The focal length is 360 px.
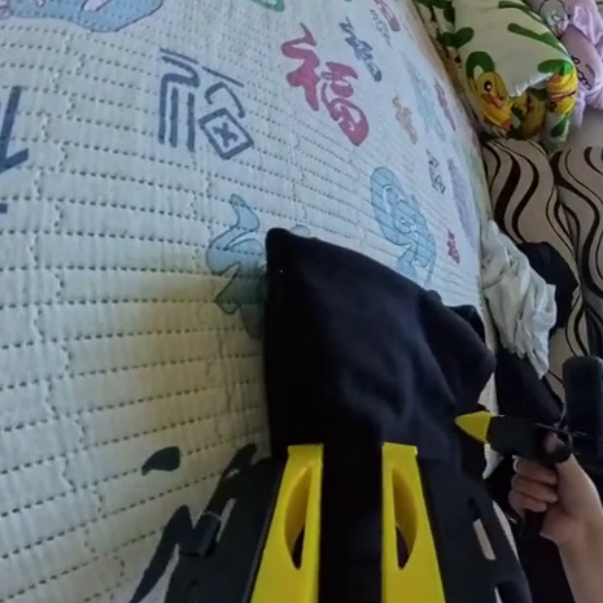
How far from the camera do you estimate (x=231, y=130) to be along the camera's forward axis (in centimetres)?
16.8

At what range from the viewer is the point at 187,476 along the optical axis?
0.357 ft

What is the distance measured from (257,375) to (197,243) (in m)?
0.056

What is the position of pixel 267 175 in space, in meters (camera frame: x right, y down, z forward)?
(-0.017, -0.062, 0.181)

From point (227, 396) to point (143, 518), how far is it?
5.3 cm

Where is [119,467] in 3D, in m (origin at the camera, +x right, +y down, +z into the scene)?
(-0.055, 0.044, 0.093)

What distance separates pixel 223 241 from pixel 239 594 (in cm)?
12.4

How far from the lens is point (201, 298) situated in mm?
134

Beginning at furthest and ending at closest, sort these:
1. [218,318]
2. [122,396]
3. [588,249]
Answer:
[588,249] → [218,318] → [122,396]

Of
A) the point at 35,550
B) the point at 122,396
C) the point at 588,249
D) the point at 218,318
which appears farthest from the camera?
the point at 588,249

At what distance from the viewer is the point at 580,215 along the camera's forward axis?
2.690 ft

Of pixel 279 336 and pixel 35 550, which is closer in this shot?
pixel 35 550

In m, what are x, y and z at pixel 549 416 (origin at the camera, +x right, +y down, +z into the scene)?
(0.449, 0.179, 0.536)

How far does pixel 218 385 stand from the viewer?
13.0 centimetres

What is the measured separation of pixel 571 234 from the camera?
0.824m

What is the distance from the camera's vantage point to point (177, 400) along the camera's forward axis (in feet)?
0.378

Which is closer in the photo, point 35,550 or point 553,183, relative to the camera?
point 35,550

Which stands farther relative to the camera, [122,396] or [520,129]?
[520,129]

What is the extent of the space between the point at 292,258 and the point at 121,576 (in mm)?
122

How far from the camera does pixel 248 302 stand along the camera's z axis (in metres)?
0.152

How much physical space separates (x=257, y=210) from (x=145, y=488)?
0.404 feet

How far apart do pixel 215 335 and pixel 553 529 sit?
330mm

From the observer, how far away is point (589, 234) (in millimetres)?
797
